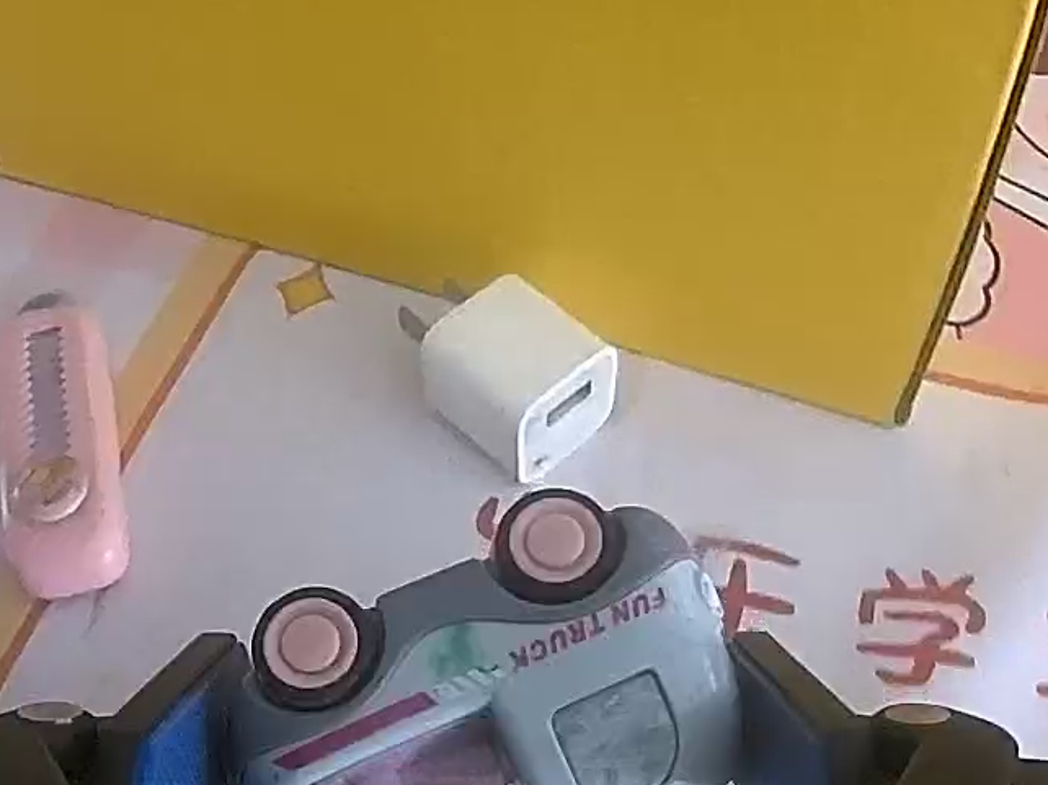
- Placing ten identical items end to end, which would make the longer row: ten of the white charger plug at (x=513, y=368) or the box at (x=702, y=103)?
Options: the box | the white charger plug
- the box
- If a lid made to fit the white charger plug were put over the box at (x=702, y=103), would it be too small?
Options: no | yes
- yes
